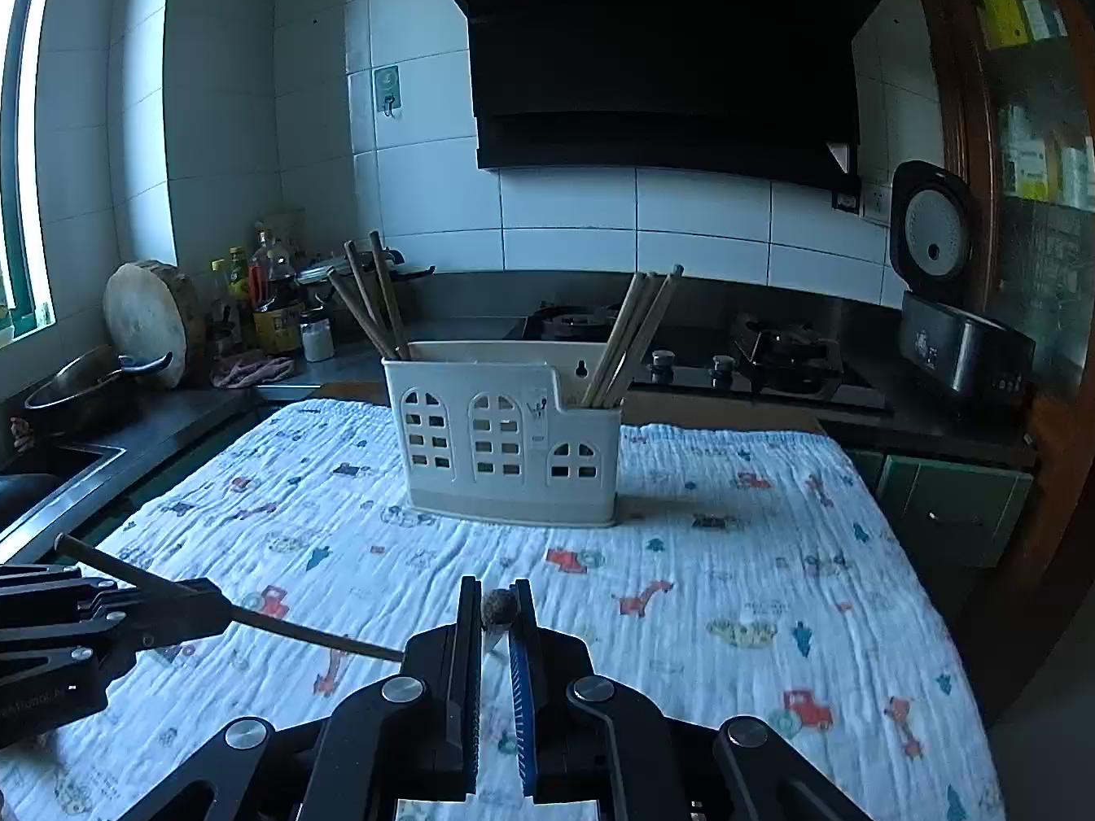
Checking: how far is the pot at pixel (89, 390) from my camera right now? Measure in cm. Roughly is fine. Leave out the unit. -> 73
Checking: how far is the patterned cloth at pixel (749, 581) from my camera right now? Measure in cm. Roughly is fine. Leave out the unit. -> 34
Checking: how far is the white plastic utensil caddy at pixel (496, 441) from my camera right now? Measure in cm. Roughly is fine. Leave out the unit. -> 40
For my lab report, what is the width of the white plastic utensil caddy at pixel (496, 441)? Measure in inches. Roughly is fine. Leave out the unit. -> 7
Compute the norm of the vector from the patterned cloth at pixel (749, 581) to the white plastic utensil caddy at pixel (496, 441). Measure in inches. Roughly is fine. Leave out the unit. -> 9
